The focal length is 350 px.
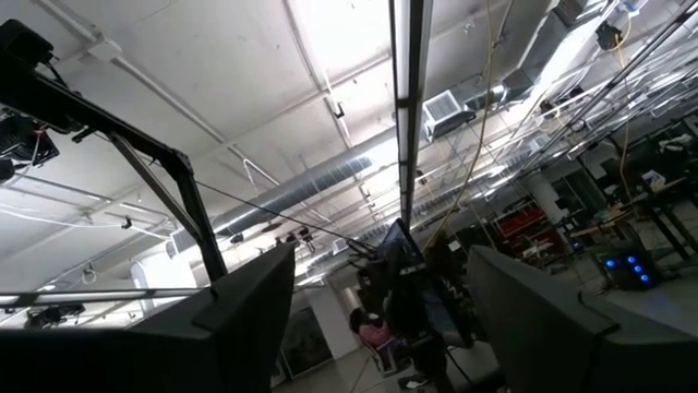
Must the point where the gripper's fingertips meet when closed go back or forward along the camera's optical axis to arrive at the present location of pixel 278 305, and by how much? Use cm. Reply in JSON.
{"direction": "back", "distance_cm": 2.0}

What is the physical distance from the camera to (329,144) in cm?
391.5

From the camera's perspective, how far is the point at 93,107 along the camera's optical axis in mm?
656

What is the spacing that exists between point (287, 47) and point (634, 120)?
5.140 meters

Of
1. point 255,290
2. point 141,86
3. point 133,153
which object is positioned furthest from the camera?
point 141,86

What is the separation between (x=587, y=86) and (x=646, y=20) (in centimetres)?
118.5

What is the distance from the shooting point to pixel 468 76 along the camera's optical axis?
3.810 meters

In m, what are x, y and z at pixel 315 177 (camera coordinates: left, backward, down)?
(0.358, -3.761, -0.221)

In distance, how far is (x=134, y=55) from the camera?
2112mm

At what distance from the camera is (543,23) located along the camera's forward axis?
356.3 cm

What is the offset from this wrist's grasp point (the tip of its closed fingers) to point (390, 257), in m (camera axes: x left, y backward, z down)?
(-0.053, -0.439, 0.072)

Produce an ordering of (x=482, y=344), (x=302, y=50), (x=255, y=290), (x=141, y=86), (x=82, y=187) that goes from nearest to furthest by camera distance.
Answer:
(x=255, y=290)
(x=482, y=344)
(x=141, y=86)
(x=302, y=50)
(x=82, y=187)

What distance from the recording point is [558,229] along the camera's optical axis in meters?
4.930

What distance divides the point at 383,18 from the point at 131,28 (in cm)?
167.8

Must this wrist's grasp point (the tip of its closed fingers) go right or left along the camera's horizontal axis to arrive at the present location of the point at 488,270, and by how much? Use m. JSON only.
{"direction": "right", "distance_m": 0.026}

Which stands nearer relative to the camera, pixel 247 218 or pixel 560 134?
pixel 247 218

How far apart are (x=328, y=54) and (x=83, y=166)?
81.21 inches

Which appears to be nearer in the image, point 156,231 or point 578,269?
point 156,231

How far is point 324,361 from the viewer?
4.848m

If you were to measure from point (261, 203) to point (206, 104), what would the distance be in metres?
1.330

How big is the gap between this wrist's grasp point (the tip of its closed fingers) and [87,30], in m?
2.424

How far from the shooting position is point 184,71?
7.754 feet

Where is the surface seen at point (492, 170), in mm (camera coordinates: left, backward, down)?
(-2093, -5198, -403)

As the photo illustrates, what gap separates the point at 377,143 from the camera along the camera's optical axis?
12.148 ft

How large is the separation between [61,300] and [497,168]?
5175mm

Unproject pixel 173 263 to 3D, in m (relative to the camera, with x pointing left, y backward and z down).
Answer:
(1.879, -3.784, 0.697)

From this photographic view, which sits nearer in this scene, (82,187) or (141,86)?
(141,86)
